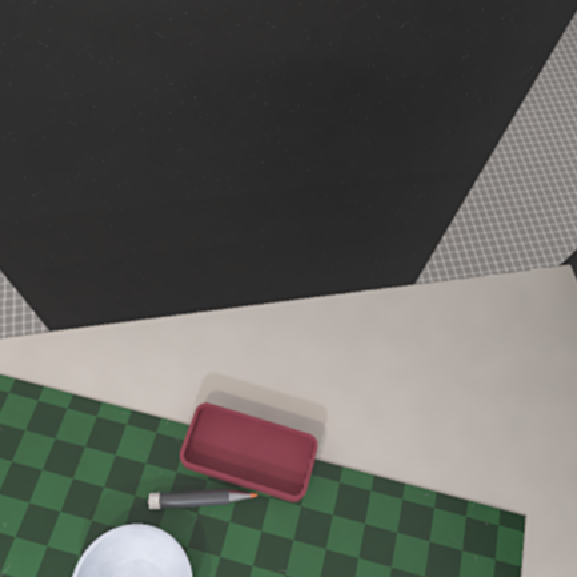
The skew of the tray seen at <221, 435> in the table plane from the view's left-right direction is 16 deg.
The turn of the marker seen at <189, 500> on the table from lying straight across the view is 4 deg.
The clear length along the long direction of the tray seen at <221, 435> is 0.141 meters.
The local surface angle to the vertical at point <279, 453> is 90 deg.
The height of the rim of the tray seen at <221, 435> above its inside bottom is 0.020 meters.
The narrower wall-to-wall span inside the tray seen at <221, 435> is 0.068 meters.
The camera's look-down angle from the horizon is 64 deg.
